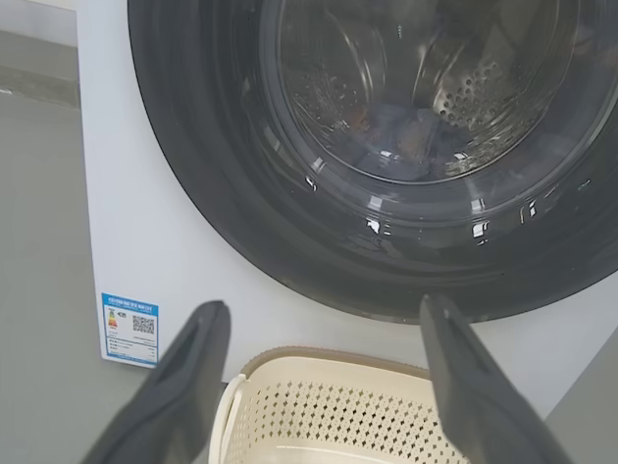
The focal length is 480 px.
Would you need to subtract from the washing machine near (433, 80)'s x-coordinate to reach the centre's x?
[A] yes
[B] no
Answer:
A
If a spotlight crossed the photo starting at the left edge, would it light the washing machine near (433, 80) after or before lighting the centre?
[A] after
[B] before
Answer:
A
